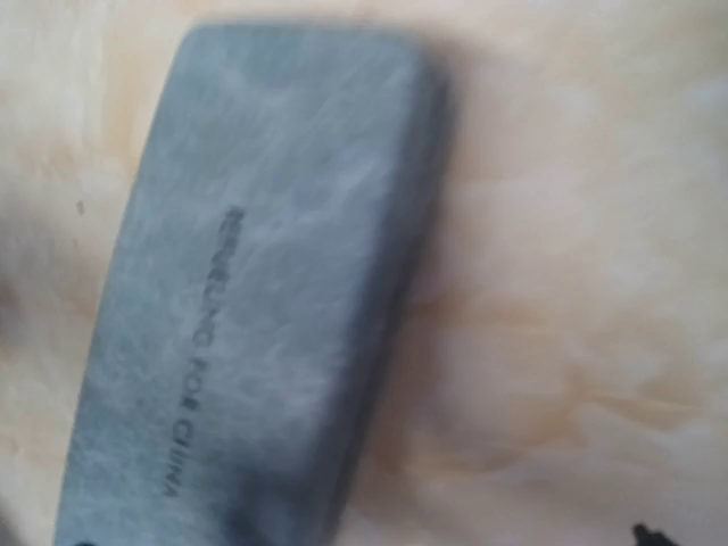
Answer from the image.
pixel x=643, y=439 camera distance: 12 cm
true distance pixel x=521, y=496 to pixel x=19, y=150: 21 cm
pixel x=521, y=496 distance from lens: 13 cm
